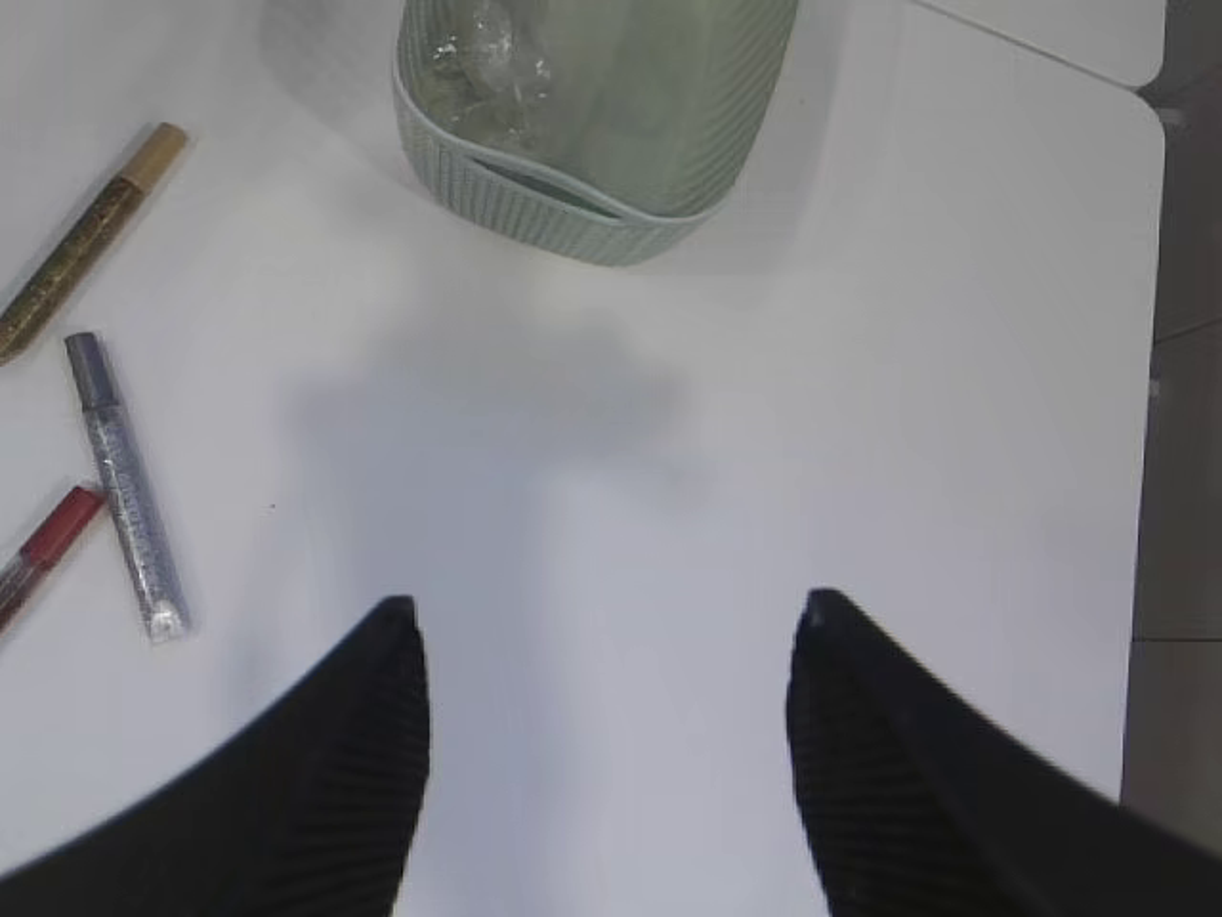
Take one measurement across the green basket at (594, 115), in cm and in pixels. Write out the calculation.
Real span ~ 15.2 cm
Edge pixels: (400, 132), (758, 132)
Apparent span = 758 - 400 = 358 px
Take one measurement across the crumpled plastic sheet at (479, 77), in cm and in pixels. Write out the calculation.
Real span ~ 5.5 cm
Edge pixels: (430, 77), (550, 77)
Apparent span = 550 - 430 = 120 px
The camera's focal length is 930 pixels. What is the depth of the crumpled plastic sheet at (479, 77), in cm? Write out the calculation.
Distance = focal length * real span / apparent span = 930 * 5.5 / 120 = 42.6 cm
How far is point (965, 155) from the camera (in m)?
0.533
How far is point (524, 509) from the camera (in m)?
0.428
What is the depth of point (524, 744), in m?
0.406
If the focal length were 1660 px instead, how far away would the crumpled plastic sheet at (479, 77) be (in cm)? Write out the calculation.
Distance = focal length * real span / apparent span = 1660 * 5.5 / 120 = 76.1 cm
